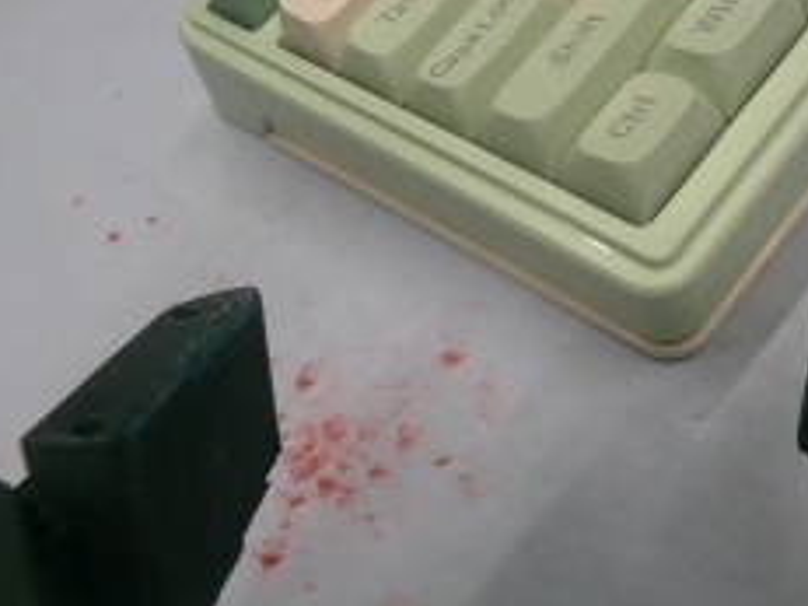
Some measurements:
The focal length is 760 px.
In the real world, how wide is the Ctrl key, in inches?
0.9
